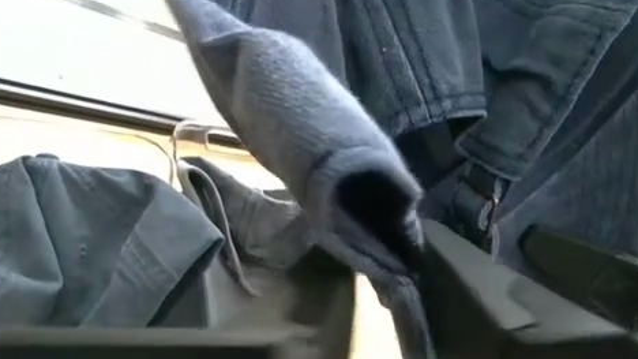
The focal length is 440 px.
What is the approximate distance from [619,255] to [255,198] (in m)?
0.299

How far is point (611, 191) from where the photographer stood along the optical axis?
0.651 feet

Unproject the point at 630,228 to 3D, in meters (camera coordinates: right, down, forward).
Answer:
(0.147, 0.023, 0.197)

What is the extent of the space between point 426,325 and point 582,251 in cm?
13.8

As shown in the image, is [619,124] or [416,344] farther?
[619,124]

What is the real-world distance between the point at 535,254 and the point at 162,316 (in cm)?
22.6

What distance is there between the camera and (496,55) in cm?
17.3

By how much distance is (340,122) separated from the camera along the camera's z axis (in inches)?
2.94

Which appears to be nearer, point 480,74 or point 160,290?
point 480,74

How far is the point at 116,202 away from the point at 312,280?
0.285 meters

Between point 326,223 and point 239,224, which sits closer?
point 326,223

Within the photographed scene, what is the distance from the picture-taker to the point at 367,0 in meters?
0.150

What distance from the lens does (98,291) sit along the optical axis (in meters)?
0.291

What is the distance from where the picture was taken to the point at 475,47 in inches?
6.43

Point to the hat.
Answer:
(371,208)

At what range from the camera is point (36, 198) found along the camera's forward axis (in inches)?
11.59

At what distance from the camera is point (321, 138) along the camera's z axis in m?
0.073

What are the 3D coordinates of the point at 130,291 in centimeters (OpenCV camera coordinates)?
(-11.4, 6.8, 27.9)
